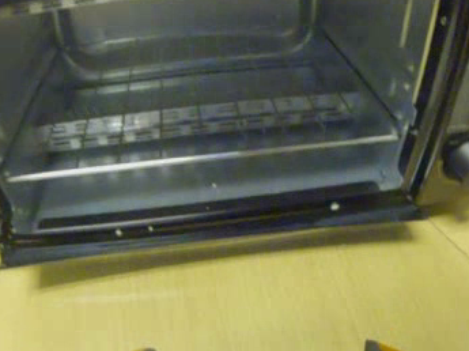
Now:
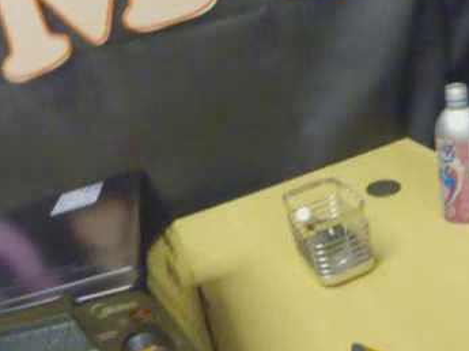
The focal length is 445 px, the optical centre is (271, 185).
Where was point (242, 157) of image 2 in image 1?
out of view
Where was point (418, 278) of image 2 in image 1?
out of view
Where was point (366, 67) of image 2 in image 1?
out of view
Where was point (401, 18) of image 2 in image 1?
out of view
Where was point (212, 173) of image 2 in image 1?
out of view
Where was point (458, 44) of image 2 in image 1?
out of view
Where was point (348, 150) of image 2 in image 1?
out of view
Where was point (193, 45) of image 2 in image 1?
out of view
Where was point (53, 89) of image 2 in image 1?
out of view
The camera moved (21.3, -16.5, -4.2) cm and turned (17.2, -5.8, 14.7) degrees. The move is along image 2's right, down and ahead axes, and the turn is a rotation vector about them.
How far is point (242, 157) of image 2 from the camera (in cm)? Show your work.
Match in image 1: out of view, so can't triangulate
Estimated depth ≈ 75.8 cm
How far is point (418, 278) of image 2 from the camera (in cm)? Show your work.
Match in image 1: out of view, so can't triangulate
Estimated depth ≈ 45.3 cm
